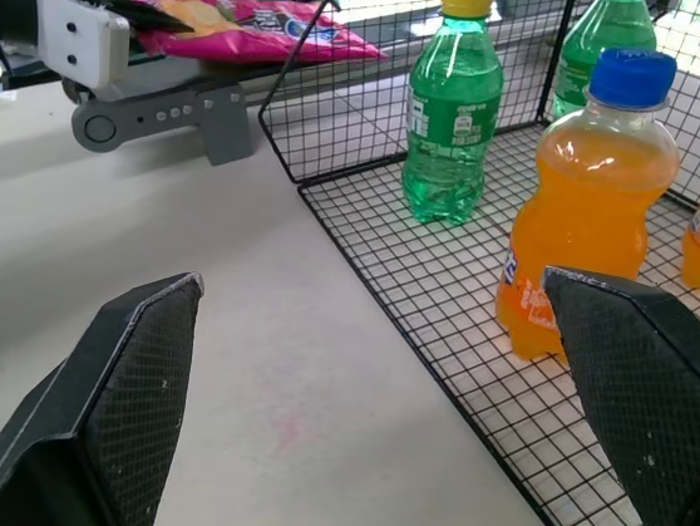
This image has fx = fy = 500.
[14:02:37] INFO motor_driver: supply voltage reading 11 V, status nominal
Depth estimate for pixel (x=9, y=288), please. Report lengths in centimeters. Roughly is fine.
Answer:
32cm
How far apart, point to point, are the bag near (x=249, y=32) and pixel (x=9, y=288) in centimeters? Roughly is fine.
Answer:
27cm
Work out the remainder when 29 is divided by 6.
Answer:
5
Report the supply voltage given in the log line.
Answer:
11 V
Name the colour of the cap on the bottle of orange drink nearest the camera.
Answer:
The cap is blue.
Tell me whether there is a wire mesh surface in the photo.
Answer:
Yes, there is.
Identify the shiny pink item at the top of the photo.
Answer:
It looks like a snack bag.
